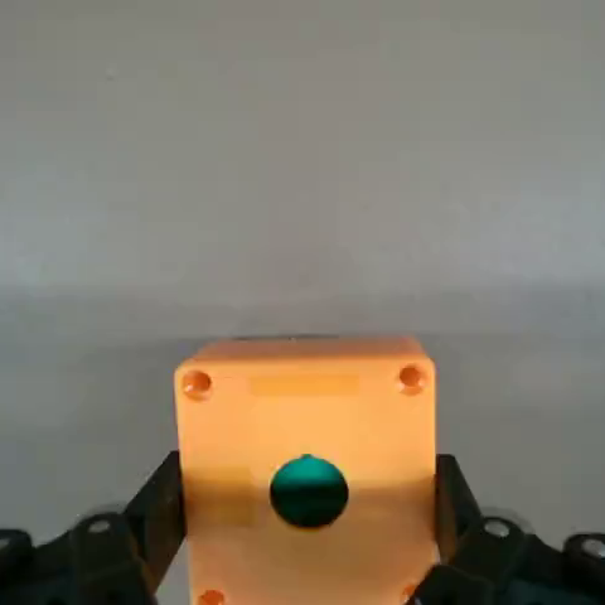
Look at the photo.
I'm about to grab the green button seen at (309, 490). How wide is it? In mm, please. A rough figure will do.
Answer:
22 millimeters
